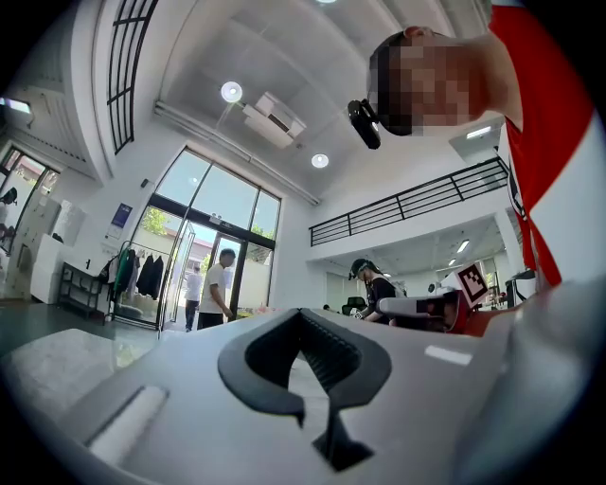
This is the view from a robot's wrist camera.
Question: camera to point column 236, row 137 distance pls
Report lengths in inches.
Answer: That's 148.9 in.

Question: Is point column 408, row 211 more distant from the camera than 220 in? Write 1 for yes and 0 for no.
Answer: 0

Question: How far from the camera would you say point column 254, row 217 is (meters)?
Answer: The depth is 4.278 m.

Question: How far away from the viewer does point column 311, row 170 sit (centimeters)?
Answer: Maybe 553.8 cm.

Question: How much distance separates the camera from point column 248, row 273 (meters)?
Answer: Its depth is about 3.680 m.

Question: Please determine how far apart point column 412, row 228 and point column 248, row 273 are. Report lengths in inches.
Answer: Close to 170.1 in.

